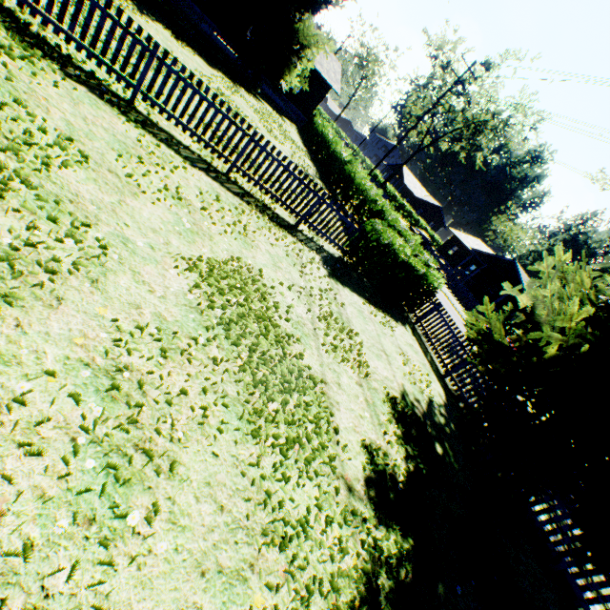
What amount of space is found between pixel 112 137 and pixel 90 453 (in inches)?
217

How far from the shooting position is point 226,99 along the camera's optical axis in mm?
14352

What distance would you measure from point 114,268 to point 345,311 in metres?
5.48

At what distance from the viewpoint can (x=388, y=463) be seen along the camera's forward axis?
193 inches

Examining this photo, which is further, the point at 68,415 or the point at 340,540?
the point at 340,540

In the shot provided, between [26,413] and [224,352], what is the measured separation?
205cm

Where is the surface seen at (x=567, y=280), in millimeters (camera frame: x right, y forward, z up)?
(6555, 7613, 607)

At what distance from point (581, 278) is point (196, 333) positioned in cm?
862

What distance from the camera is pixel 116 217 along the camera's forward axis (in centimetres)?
425

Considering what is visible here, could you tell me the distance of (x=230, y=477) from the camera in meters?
3.03

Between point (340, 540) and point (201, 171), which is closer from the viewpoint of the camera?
point (340, 540)

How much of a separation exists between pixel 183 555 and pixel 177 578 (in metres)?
0.14

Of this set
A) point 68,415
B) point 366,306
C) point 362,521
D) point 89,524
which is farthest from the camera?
point 366,306

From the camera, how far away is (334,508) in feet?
12.0

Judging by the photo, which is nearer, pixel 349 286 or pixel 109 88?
pixel 109 88

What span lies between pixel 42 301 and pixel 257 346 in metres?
2.55

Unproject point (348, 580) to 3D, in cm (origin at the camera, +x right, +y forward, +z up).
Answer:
(44, 312, -282)

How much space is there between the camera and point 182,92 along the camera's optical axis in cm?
702

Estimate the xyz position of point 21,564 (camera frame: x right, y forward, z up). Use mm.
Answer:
(-1685, 1812, -1543)

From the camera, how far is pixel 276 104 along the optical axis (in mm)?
30297

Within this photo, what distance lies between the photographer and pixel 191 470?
281 cm

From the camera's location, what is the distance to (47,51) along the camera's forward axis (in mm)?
5676

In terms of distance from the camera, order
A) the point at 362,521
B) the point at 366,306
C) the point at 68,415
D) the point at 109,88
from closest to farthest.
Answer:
the point at 68,415, the point at 362,521, the point at 109,88, the point at 366,306
